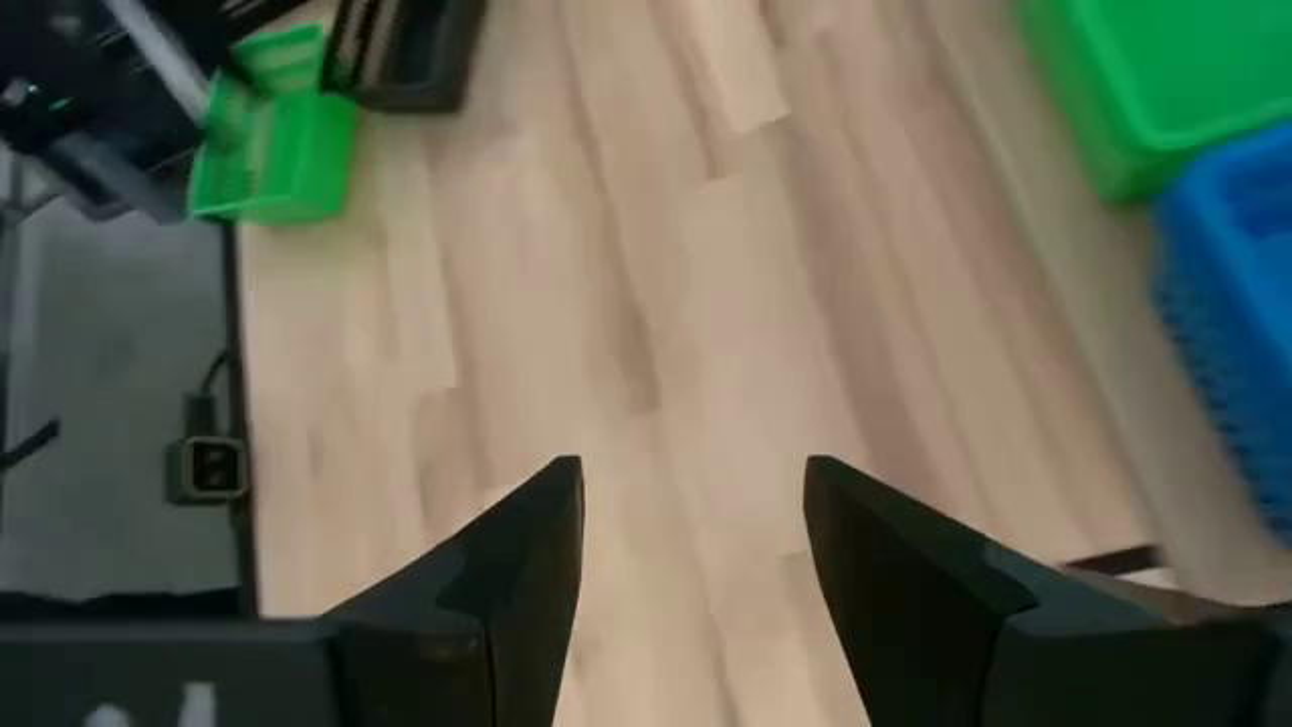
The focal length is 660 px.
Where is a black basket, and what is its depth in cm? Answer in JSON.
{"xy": [400, 43], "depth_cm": 55.1}
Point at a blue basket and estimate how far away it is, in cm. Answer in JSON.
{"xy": [1222, 285], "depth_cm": 15.4}
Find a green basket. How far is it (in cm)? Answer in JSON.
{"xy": [271, 168], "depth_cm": 57.3}
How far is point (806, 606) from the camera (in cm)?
36.8
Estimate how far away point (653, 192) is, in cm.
45.3
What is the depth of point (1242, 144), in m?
0.155
